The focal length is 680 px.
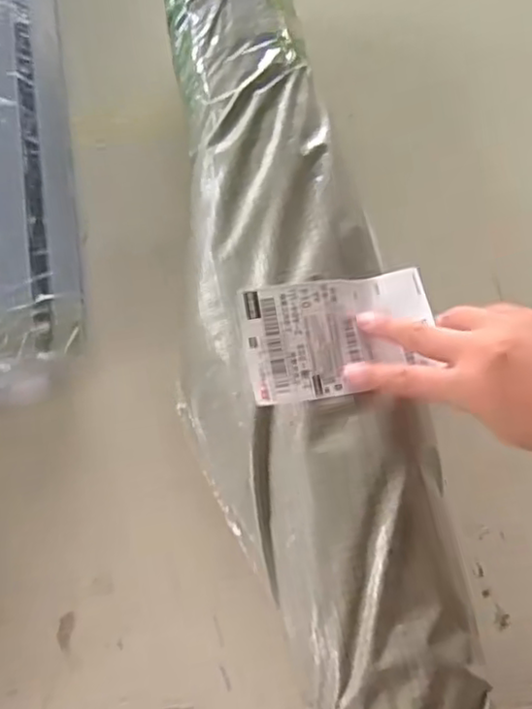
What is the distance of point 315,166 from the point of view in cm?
47.6

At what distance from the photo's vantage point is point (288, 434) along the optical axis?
433mm

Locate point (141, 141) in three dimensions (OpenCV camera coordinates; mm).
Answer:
(-111, -191, 595)

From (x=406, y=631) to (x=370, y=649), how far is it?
2.2cm

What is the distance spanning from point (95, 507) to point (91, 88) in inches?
14.23

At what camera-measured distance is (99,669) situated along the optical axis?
0.474m

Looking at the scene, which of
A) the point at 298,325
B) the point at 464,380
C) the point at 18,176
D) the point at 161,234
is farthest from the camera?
the point at 161,234

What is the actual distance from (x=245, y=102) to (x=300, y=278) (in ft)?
0.472

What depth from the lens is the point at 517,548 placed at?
487mm

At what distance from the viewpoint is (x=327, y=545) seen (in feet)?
1.353

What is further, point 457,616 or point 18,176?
point 18,176

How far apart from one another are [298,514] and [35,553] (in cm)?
19.4

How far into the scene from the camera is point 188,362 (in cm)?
47.7

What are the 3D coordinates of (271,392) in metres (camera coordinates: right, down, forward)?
(0.003, 0.022, 0.418)

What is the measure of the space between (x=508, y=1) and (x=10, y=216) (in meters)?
0.501

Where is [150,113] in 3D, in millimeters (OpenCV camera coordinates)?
(-105, -219, 604)

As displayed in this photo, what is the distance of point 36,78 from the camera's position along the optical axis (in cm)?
50.7

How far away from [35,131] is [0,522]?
0.280 metres

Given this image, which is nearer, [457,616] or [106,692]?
[457,616]

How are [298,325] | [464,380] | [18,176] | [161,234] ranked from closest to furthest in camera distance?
1. [464,380]
2. [298,325]
3. [18,176]
4. [161,234]

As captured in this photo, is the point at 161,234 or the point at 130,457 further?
the point at 161,234

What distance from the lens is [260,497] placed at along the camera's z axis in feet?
1.454

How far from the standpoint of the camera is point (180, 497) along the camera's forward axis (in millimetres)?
498
